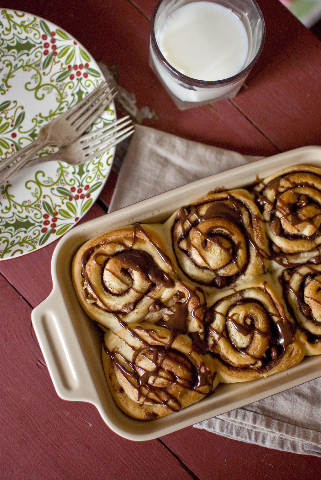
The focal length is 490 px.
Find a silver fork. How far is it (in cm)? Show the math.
Location: (89, 144)
Opposite edges: (26, 166), (133, 125)
Span in pixels = sqrt((133 - 26)**2 + (166 - 125)**2) = 115 px
Real span ~ 8.9 cm
Distance = focal length * real span / span in pixels = 490 * 8.9 / 115 = 37.9 cm
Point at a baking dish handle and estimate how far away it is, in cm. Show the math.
Location: (63, 352)
Opposite edges: (44, 300), (82, 401)
Span in pixels = sqrt((82 - 44)**2 + (401 - 300)**2) = 108 px
Real span ~ 7.4 cm
Distance = focal length * real span / span in pixels = 490 * 7.4 / 108 = 33.6 cm
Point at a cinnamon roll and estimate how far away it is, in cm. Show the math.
Location: (155, 370)
Opposite edges: (102, 354), (213, 389)
Span in pixels = sqrt((213 - 102)**2 + (389 - 354)**2) = 116 px
Real span ~ 8.0 cm
Distance = focal length * real span / span in pixels = 490 * 8.0 / 116 = 33.8 cm
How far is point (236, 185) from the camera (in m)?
0.359
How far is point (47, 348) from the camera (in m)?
0.333
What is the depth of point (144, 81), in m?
0.397
